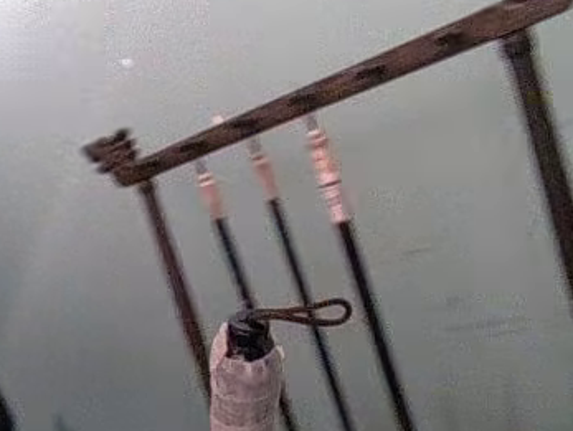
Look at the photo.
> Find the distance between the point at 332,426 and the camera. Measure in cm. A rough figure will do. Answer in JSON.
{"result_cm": 57}
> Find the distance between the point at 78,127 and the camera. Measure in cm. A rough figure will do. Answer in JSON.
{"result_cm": 66}
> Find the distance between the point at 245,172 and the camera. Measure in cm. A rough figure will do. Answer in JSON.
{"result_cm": 54}
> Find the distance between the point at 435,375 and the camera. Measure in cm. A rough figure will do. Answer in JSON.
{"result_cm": 49}
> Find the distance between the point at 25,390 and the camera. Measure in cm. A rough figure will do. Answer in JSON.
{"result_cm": 90}
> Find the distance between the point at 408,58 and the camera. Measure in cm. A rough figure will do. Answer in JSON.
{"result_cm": 32}
